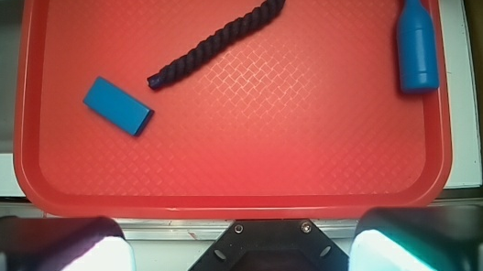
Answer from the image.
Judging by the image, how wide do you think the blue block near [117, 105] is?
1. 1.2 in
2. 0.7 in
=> 1
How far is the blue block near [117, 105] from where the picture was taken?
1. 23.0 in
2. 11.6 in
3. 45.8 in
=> 2
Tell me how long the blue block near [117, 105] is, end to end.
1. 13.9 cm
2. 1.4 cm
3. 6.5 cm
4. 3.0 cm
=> 3
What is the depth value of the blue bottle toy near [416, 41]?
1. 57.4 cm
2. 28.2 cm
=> 2
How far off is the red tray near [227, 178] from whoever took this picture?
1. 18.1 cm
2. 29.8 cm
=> 2
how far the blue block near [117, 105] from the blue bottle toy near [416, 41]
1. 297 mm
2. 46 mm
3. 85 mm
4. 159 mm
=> 1
